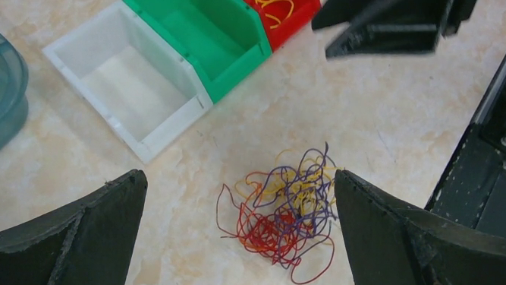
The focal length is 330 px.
Is the white bin at x=123, y=68 narrow enough to go between the gripper's fingers at their full opening of 200 mm? Answer yes or no. -> yes
Considering only horizontal position, should the white bin at x=123, y=68 be moved right or left to be centred in the frame? -> right
